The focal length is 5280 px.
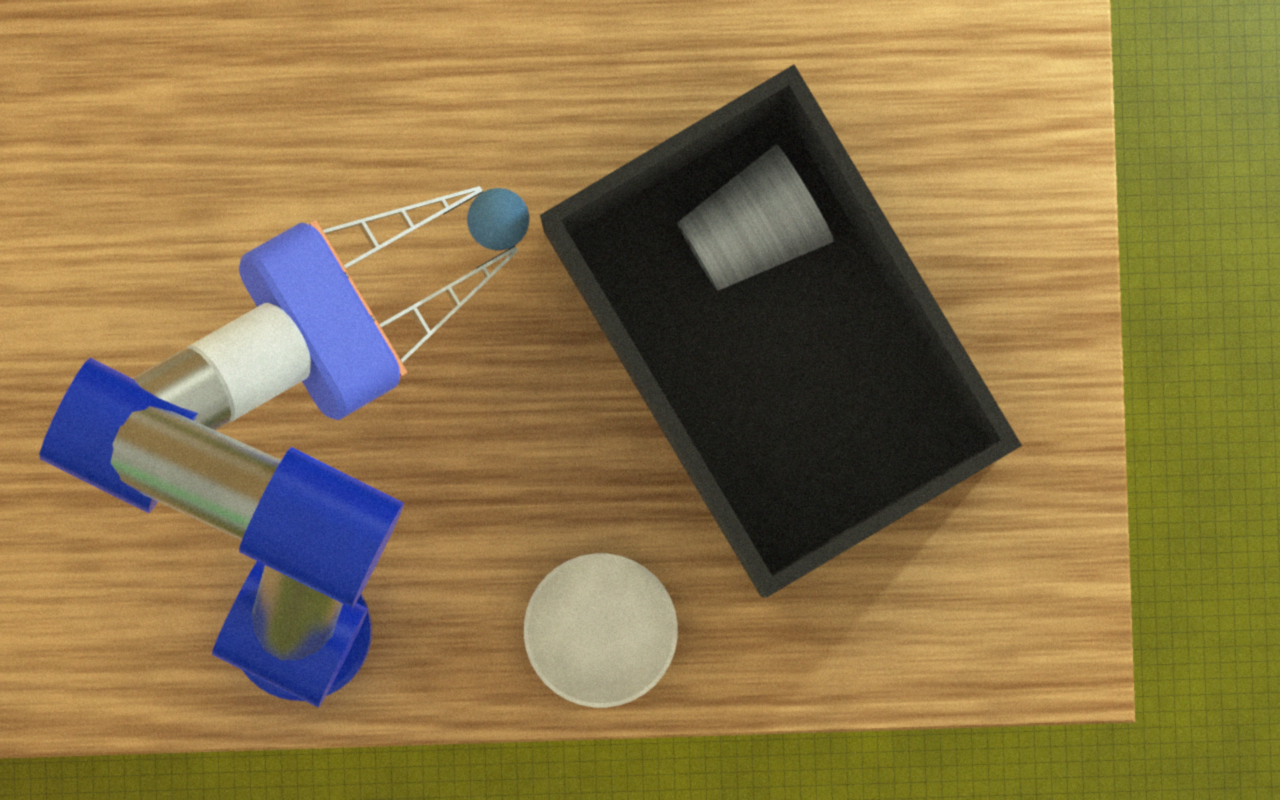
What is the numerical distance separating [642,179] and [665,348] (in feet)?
0.494

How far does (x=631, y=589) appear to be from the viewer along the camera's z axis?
3712mm

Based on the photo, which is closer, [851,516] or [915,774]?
[851,516]

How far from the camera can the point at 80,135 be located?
3.731 meters

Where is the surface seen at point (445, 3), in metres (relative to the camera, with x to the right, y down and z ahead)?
(-0.138, -0.281, 3.735)

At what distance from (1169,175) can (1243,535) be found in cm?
31.1

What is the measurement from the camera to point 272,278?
11.566 ft

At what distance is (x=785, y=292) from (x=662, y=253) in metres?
0.091

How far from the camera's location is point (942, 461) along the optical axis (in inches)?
146.46

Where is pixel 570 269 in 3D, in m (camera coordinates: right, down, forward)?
(-0.047, -0.089, 3.601)

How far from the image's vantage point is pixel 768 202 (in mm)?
3652

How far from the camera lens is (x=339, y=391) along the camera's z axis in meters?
3.525

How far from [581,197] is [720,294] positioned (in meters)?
0.201

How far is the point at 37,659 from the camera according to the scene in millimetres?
3717

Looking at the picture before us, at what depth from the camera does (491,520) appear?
3.721 m
